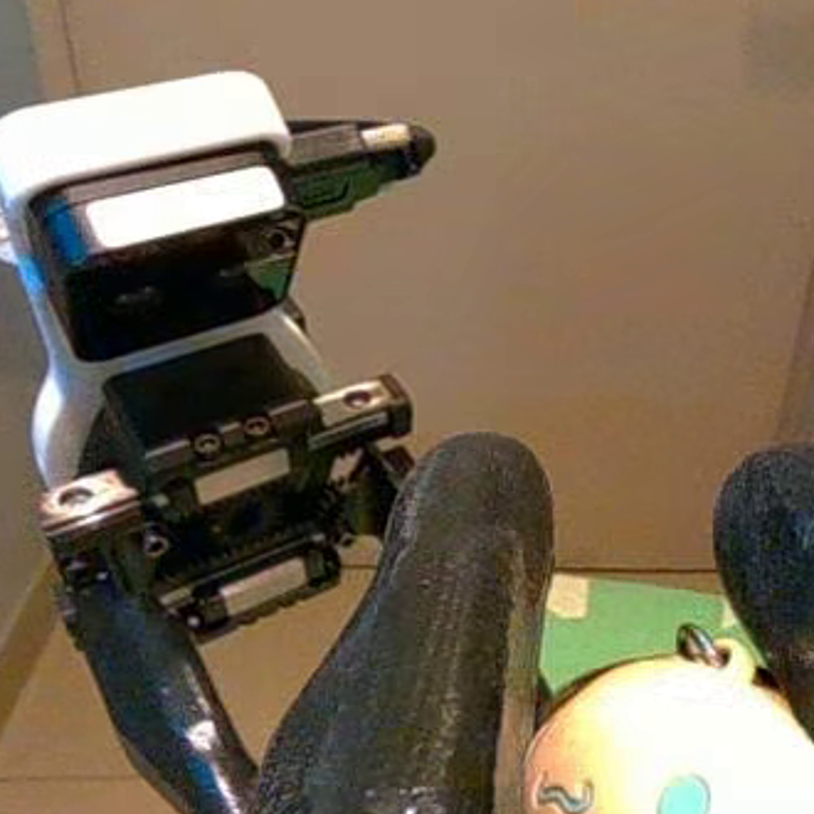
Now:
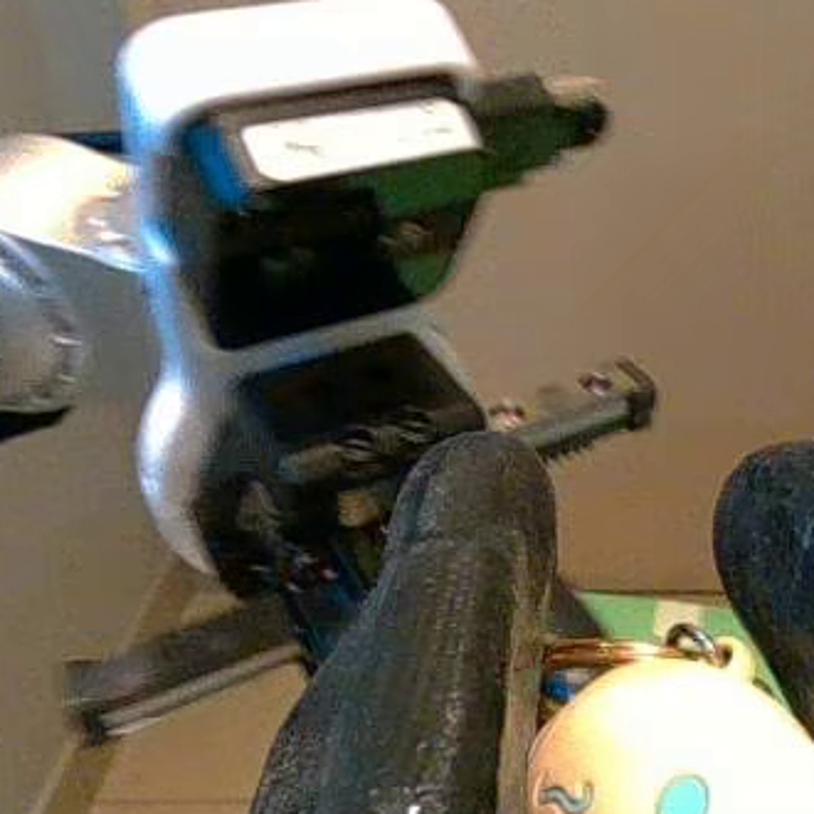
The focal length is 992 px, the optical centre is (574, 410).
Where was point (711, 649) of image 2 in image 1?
on the gripper
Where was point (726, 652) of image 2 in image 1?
on the gripper
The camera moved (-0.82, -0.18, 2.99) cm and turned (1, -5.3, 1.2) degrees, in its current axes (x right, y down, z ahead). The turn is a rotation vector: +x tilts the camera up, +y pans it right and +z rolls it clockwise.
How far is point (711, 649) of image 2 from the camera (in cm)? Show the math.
In image 1: it moves with the camera, so can't triangulate
Depth by eye ≈ 8.8 cm
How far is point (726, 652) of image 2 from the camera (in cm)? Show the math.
In image 1: it moves with the camera, so can't triangulate
Depth by eye ≈ 9.1 cm
